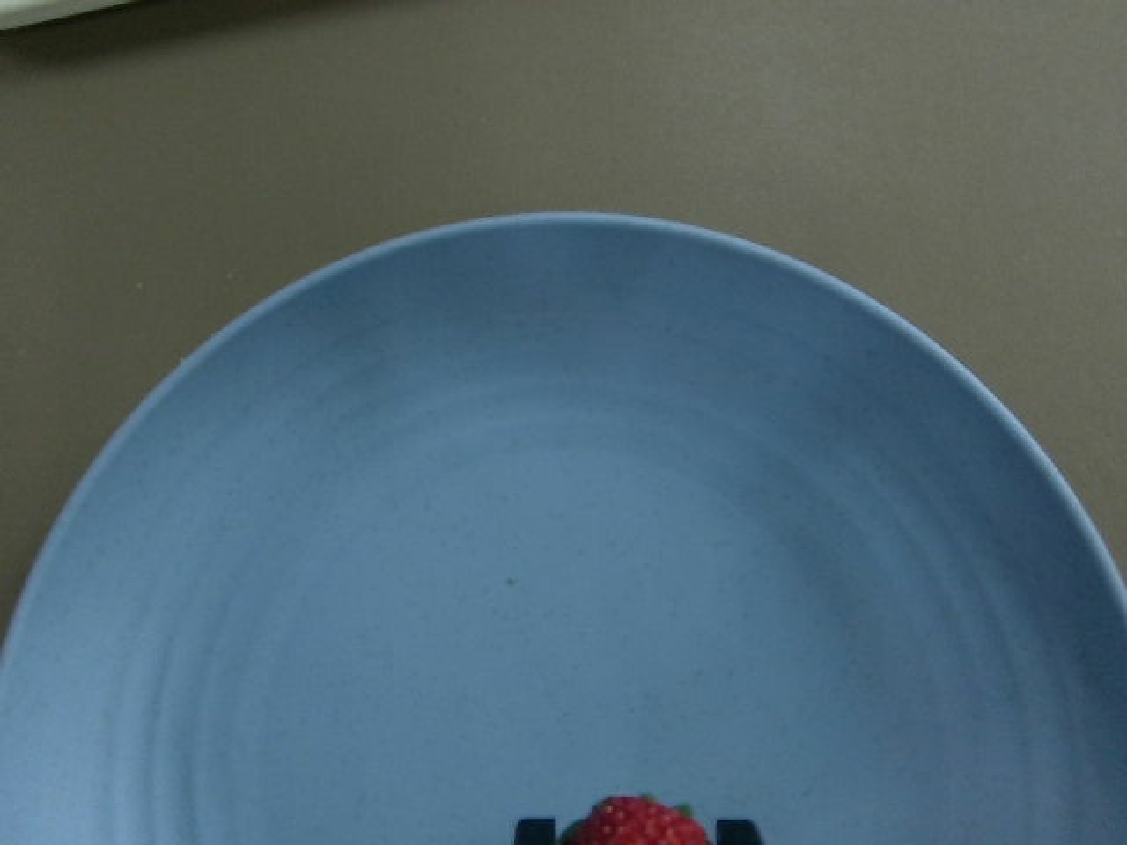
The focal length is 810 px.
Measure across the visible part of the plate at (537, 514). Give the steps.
Actual size ~ 20.5 cm
Edge pixels: (55, 529), (1092, 529)
Size in the image = 1092 - 55 = 1037 px
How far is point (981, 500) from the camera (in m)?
0.166
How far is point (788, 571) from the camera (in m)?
0.180
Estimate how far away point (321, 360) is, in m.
0.181
